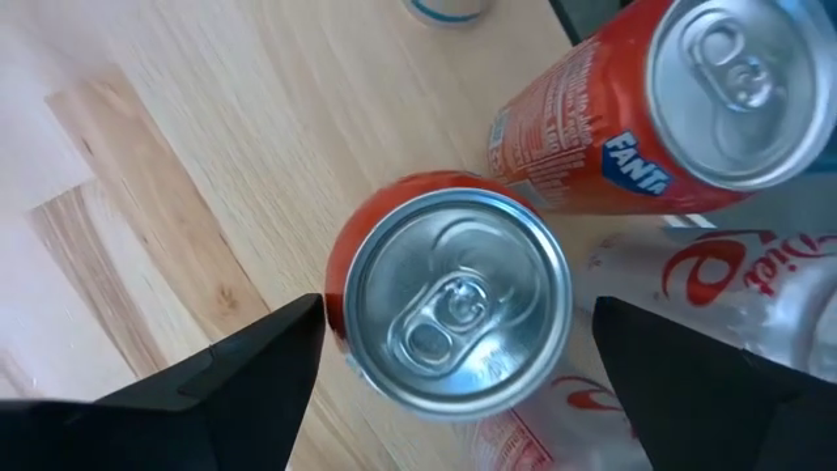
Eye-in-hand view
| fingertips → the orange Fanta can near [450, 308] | 9 mm. |
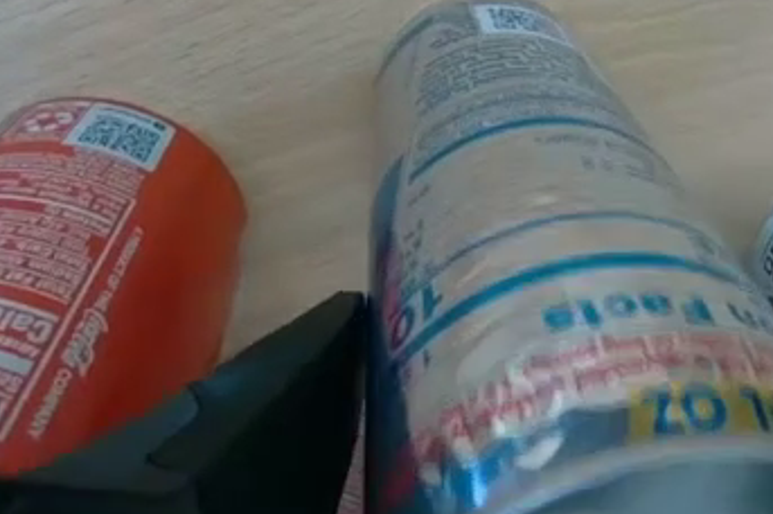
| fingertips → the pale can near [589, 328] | 44 mm. |
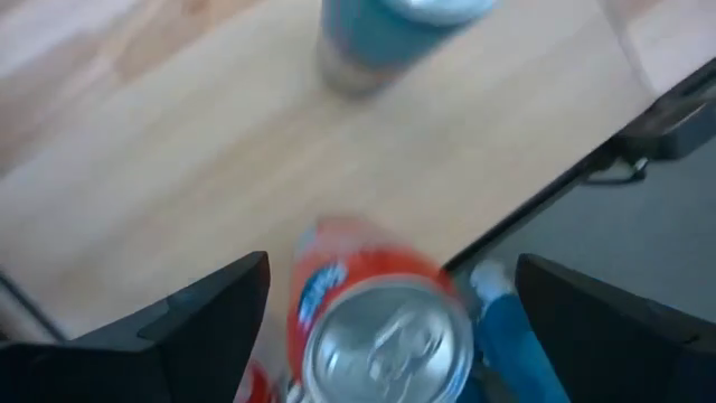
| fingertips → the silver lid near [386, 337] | 21 mm. |
